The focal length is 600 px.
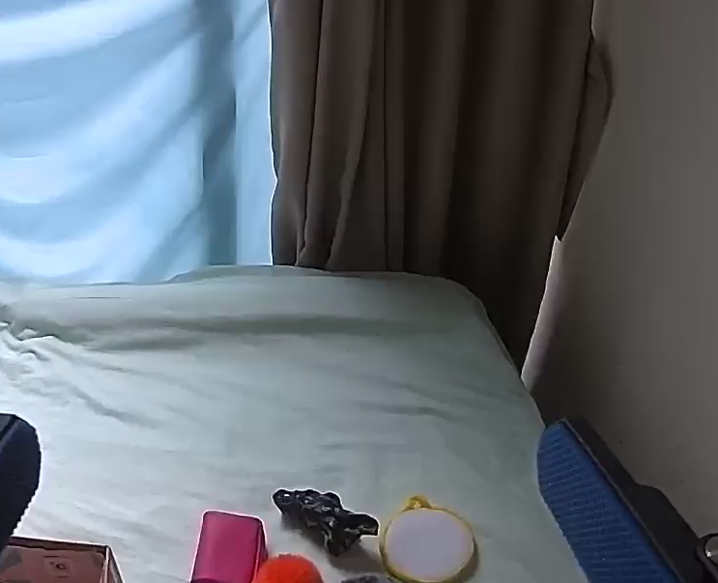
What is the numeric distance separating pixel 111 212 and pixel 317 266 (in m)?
0.455

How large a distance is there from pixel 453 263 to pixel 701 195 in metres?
0.528

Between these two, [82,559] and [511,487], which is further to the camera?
[511,487]

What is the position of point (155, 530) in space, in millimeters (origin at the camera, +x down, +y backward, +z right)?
(274, -606, -221)

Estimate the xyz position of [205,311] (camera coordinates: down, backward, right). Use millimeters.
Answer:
(32, -900, -236)

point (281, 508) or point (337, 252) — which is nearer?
point (281, 508)

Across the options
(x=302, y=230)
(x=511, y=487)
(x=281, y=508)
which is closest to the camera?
(x=281, y=508)

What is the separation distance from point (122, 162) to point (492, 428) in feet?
2.746

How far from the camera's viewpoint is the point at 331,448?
0.741m

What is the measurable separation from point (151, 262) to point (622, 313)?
3.027 feet

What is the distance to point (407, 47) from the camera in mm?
887

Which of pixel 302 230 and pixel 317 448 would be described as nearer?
pixel 317 448

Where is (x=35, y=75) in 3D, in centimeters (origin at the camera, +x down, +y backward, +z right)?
(-40.7, -95.6, -60.9)

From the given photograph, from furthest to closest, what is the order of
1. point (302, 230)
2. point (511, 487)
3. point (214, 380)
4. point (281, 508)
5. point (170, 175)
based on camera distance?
point (170, 175) > point (302, 230) > point (214, 380) > point (511, 487) > point (281, 508)

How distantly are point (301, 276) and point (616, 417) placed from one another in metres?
0.577

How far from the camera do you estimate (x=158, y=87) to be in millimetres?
1022

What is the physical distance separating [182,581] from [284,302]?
1.574ft

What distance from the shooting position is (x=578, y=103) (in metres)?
0.907

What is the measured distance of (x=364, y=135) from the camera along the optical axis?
36.57 inches

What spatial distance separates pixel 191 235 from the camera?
1195mm

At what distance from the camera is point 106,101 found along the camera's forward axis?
1016mm

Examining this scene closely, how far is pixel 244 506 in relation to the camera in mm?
652

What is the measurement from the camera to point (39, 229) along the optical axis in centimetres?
111.8
